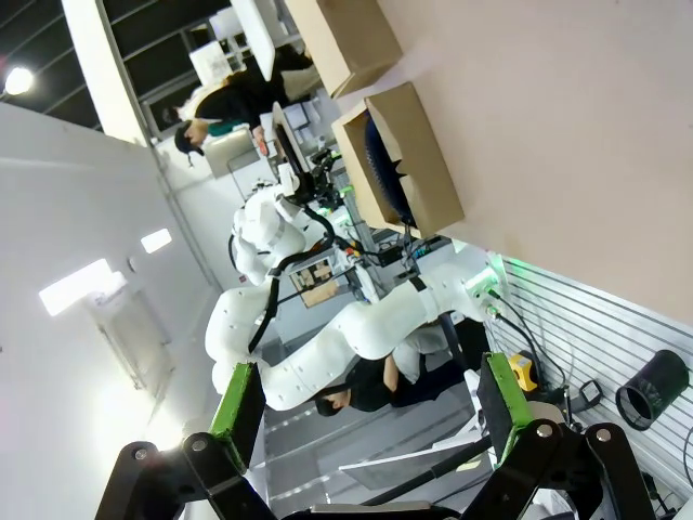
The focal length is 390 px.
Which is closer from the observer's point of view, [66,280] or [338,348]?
[338,348]

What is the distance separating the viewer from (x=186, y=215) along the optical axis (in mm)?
5652

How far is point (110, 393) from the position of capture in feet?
7.260

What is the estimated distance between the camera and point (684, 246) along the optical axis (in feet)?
0.783

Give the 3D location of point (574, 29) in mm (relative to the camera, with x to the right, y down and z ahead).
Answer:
(190, -198, 247)

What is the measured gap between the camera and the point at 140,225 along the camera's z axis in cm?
407.2

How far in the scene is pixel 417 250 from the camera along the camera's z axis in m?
2.670

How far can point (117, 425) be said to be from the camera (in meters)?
2.103

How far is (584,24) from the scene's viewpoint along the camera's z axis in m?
0.233

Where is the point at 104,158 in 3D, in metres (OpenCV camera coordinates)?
(-2.774, -1.256, 3.824)

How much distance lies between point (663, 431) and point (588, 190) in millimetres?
511

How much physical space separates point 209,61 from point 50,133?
1.687 m

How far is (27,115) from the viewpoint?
242.6 centimetres

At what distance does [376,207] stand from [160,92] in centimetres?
608.1

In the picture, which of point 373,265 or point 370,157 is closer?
point 370,157

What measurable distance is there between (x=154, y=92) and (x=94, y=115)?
104.8cm

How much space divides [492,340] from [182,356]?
321.3 cm

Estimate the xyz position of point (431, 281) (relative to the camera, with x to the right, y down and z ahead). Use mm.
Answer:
(203, 31, 926)

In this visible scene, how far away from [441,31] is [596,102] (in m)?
0.243

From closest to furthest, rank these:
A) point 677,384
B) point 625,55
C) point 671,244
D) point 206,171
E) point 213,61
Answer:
point 625,55
point 671,244
point 677,384
point 213,61
point 206,171

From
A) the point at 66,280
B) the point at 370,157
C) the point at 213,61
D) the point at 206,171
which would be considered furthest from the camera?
the point at 206,171

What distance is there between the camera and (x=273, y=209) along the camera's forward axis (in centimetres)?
101.8

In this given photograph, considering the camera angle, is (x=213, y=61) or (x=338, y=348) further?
(x=213, y=61)
